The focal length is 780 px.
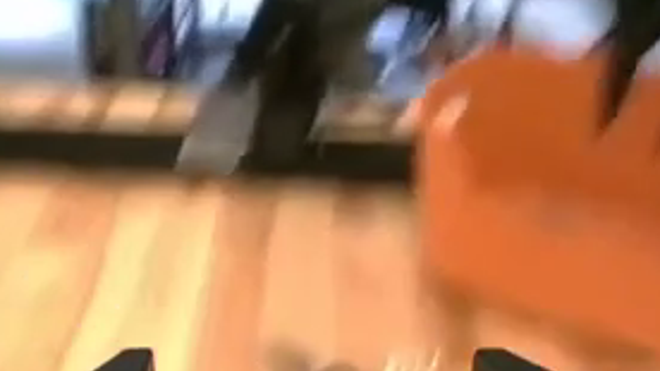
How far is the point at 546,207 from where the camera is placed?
587 mm

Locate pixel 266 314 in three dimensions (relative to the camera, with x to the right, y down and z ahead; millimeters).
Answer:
(-40, 79, 466)

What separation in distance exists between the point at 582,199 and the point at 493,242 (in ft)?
0.52

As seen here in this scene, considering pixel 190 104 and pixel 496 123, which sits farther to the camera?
pixel 190 104

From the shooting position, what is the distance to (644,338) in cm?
45.1

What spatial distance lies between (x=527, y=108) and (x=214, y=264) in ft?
0.81

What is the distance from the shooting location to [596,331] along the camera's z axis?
0.46 metres

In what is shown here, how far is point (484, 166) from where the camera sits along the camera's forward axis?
59.0 cm

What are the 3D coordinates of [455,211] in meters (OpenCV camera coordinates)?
(0.071, 0.016, 0.459)

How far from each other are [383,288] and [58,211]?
0.25 metres

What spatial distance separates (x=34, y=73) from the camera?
2873 millimetres

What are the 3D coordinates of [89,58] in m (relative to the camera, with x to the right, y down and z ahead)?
(-0.755, -0.395, 2.388)

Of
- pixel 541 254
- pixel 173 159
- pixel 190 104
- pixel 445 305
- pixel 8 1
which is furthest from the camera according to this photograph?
pixel 8 1

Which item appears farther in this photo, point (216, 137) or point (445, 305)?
point (216, 137)

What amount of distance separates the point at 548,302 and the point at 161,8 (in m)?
2.14

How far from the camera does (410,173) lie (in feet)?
2.04

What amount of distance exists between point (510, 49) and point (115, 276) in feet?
1.02

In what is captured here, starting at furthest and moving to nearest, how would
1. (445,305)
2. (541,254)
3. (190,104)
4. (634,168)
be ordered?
(190,104)
(634,168)
(445,305)
(541,254)

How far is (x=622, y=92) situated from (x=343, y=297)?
199 mm

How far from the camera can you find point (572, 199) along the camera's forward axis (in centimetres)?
58.6

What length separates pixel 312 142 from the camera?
643mm

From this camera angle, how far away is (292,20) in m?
0.56
